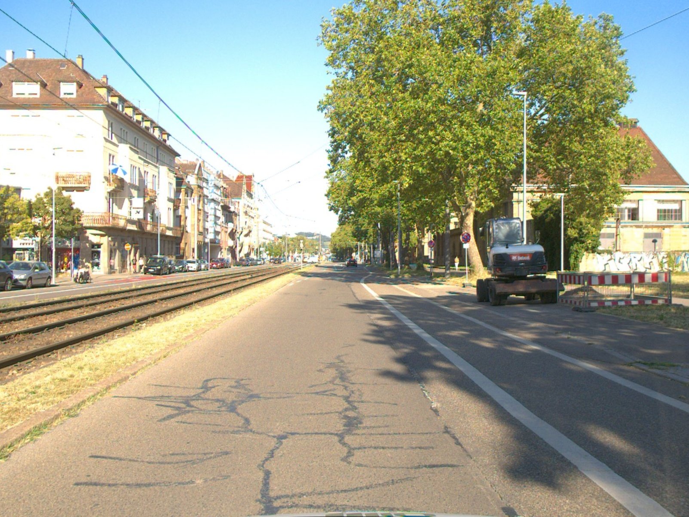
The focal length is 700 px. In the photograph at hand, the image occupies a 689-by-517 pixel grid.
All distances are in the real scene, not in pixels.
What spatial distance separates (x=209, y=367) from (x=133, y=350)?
1799mm

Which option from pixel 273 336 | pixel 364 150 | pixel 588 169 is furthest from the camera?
pixel 364 150

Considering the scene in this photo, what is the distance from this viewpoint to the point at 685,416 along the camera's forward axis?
23.9 ft

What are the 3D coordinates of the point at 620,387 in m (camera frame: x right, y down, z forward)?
(3.53, 1.58, 8.90)

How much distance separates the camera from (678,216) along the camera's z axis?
7179 centimetres

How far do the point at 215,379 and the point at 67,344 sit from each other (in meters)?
4.67

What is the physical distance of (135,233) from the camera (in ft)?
256

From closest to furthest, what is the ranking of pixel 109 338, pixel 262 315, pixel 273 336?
pixel 109 338
pixel 273 336
pixel 262 315

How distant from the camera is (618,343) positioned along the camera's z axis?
13.0m

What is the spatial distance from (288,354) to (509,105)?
2609 cm

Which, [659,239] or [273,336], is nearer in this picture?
[273,336]

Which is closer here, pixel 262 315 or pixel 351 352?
pixel 351 352

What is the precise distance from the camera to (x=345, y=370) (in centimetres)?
966

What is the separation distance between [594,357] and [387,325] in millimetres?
5472

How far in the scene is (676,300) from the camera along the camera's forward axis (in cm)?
2204

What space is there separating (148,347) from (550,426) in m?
6.60

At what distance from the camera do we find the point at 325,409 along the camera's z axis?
7173 millimetres

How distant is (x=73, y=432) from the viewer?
6039mm

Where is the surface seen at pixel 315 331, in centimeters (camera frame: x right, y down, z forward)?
(-62, 146, 1463)

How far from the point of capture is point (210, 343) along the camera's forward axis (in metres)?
12.2

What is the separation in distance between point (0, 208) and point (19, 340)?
4320 cm

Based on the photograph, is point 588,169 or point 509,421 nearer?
point 509,421

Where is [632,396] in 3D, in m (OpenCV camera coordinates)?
(3.42, 1.56, 8.26)
